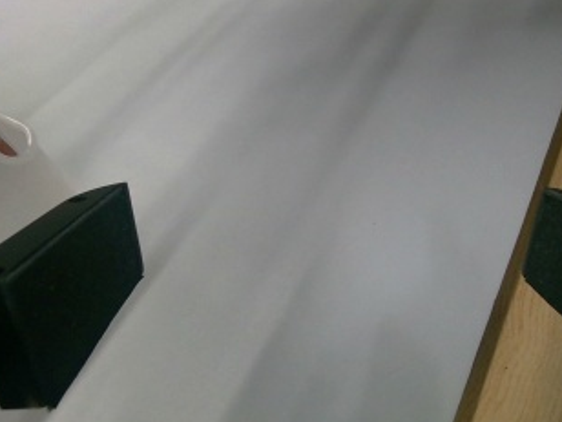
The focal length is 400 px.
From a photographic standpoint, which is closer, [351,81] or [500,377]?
[500,377]

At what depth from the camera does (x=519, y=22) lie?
0.20 meters

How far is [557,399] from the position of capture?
0.12m

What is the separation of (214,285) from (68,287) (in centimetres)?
8.7

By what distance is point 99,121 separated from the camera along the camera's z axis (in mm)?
237

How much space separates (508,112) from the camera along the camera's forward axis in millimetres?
172

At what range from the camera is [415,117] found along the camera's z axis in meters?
0.18

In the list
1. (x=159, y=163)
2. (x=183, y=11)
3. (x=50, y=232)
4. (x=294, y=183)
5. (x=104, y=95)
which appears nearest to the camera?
(x=50, y=232)

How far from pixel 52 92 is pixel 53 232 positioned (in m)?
0.24

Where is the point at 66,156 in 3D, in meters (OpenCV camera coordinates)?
(-0.118, -0.030, 0.225)

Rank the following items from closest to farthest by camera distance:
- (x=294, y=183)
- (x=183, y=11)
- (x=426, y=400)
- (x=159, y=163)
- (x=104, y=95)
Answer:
1. (x=426, y=400)
2. (x=294, y=183)
3. (x=159, y=163)
4. (x=104, y=95)
5. (x=183, y=11)

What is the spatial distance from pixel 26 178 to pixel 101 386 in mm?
78

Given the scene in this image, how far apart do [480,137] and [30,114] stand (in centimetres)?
26.2

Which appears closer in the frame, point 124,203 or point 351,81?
point 124,203

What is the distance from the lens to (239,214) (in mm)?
174

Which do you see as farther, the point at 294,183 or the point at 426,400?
the point at 294,183

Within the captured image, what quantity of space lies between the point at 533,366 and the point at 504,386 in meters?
0.01

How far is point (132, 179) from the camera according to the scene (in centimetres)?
20.2

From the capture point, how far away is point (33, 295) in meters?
0.06

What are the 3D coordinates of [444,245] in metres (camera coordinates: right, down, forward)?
(0.061, 0.013, 0.144)

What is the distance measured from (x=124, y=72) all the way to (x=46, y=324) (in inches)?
9.10

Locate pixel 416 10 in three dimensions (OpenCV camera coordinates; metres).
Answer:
(0.081, -0.120, 0.230)

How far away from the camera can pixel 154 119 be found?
8.90 inches
